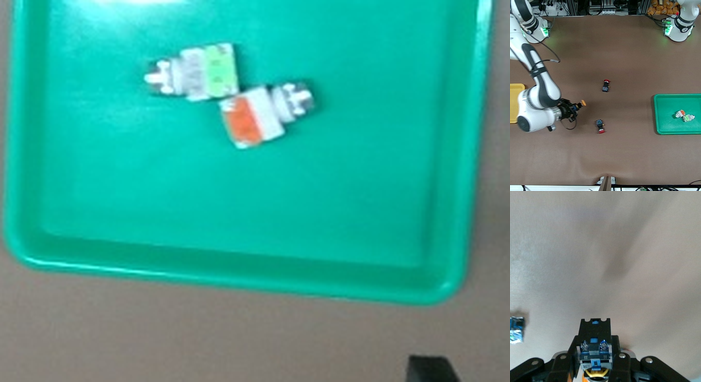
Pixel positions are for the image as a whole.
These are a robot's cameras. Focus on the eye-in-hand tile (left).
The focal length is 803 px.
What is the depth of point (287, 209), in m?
0.599
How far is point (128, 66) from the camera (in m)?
0.595
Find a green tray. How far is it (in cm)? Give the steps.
Pixel: (94, 195)
Edge pixels: (9, 100), (481, 130)
Span in the image = sqrt((481 - 9)^2 + (130 - 100)^2) = 473 px
Physical span ≈ 34.0 cm
Distance = focal length * physical span / span in the image = 803 * 34.0 / 473 = 57.7 cm
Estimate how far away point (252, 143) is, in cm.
56.4
